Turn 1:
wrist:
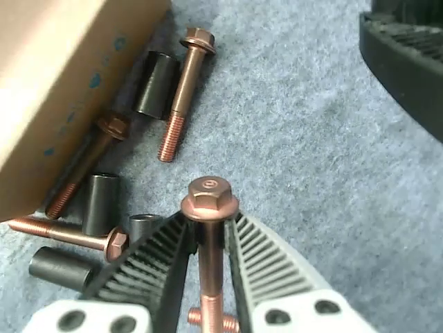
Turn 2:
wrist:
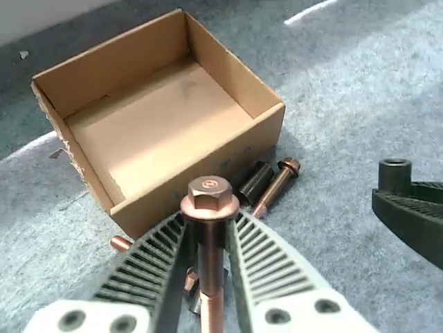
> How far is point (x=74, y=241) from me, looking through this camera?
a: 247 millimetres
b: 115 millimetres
a: 247 millimetres
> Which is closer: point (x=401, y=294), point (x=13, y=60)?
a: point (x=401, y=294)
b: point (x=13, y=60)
a: point (x=401, y=294)
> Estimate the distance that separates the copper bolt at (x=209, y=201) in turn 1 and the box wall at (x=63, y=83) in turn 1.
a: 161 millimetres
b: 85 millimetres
b: 85 millimetres
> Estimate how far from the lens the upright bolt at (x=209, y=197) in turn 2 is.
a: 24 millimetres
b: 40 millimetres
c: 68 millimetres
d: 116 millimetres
d: 116 millimetres
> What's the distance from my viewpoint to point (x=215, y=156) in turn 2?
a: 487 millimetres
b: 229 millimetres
b: 229 millimetres
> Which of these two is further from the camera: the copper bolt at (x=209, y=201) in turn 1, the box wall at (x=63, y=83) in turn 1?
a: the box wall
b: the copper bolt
a: the box wall
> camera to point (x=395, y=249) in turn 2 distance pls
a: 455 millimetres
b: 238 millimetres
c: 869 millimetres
b: 238 millimetres
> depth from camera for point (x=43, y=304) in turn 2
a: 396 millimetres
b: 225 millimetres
b: 225 millimetres
